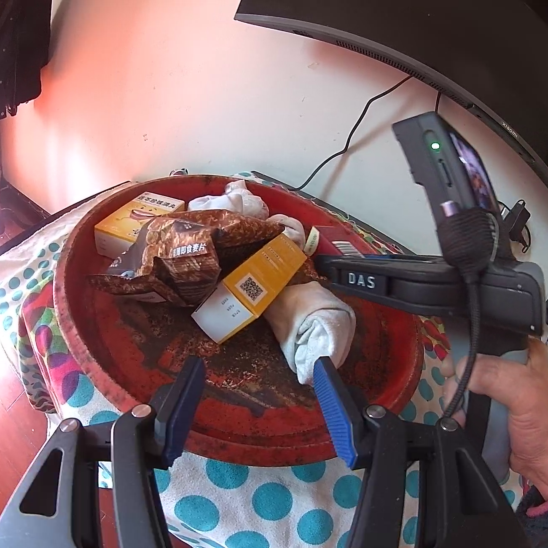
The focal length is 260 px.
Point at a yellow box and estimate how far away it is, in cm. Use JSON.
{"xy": [254, 284], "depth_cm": 16.1}
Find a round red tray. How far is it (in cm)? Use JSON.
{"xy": [256, 417], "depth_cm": 15.1}
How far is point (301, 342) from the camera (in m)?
0.157
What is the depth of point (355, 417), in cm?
7.2
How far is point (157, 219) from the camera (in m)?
0.154
